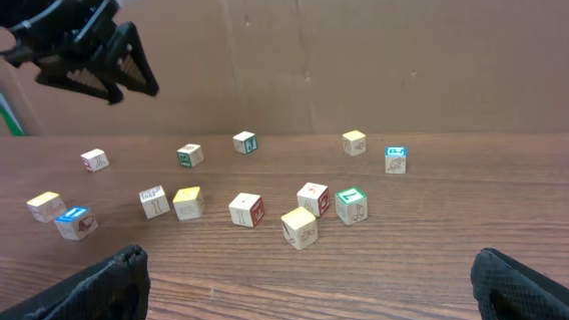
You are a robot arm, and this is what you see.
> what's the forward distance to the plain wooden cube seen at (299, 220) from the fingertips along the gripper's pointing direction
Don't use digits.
twenty-two centimetres
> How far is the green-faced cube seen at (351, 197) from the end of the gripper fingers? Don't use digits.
thirty centimetres
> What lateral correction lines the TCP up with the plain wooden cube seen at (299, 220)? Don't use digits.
left: two centimetres
